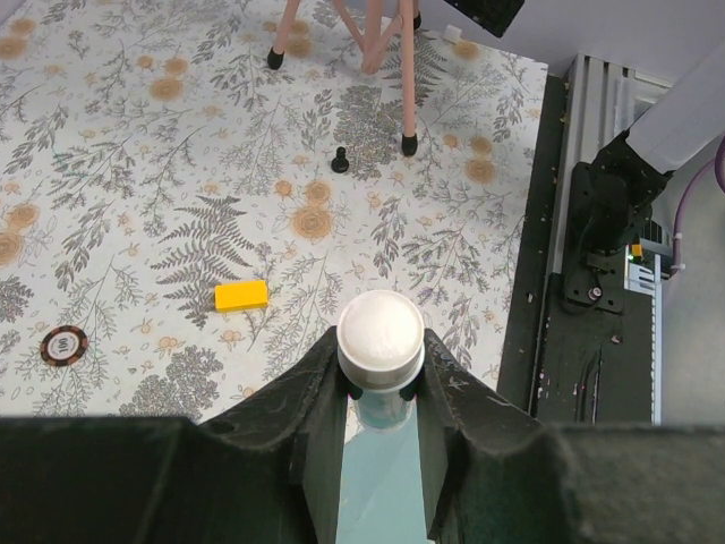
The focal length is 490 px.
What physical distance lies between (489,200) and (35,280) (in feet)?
1.624

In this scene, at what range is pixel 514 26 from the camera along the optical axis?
71.4 centimetres

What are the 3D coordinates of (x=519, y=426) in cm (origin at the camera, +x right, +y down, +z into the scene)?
(2.5, 2.4, 7.4)

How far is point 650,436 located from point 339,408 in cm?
8.5

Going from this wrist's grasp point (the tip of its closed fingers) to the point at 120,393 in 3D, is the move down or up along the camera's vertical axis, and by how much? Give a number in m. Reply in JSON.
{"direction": "down", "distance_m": 0.091}

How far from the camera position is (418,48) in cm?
69.1

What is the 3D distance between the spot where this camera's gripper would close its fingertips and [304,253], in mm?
391

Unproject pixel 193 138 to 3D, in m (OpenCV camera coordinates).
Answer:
(-0.200, -0.158, 0.589)

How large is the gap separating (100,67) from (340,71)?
30.1 centimetres

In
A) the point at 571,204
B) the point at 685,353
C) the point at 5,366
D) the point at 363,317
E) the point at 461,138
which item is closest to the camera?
the point at 363,317

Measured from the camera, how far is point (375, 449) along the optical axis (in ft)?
1.461

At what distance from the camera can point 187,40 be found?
2.170 ft

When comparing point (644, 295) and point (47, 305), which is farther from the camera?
point (644, 295)

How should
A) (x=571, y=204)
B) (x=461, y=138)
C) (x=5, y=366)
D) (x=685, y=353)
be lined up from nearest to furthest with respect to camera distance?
1. (x=5, y=366)
2. (x=685, y=353)
3. (x=571, y=204)
4. (x=461, y=138)

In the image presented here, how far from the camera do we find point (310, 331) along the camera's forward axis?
1.616 ft

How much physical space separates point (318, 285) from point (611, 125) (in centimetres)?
46.5

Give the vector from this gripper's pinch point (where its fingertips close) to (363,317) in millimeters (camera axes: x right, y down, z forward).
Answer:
(-6, -11, -50)

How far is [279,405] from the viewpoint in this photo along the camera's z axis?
0.283 feet

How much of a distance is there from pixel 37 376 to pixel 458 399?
0.488m

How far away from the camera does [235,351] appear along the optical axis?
479 millimetres

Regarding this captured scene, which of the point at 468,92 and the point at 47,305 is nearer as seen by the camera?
the point at 47,305

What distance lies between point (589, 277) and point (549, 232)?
8.0cm

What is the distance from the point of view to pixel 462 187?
0.587m

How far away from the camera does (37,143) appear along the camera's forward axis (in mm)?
569

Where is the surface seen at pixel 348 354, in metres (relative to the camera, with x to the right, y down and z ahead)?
(-0.003, 0.017, 0.098)

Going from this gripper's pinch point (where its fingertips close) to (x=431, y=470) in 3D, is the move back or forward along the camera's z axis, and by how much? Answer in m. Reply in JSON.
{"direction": "back", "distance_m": 0.052}

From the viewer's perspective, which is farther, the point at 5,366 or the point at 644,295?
the point at 644,295
